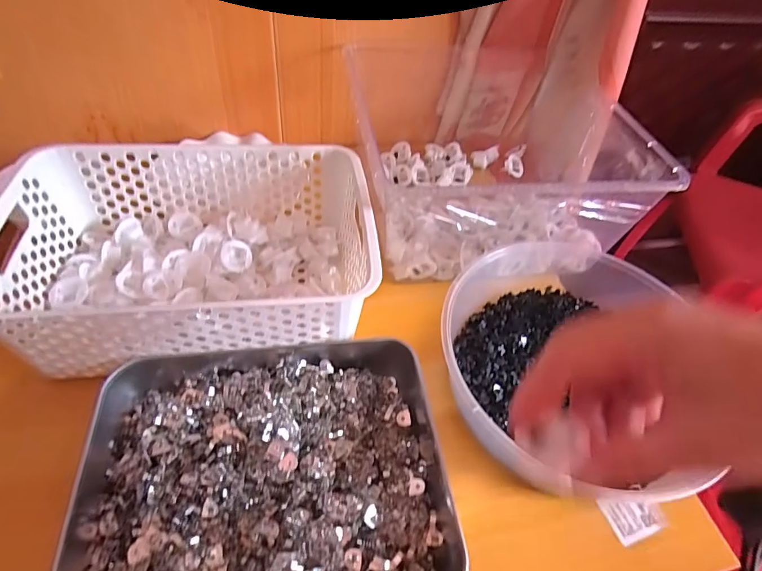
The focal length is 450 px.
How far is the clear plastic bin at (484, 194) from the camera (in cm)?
56.7
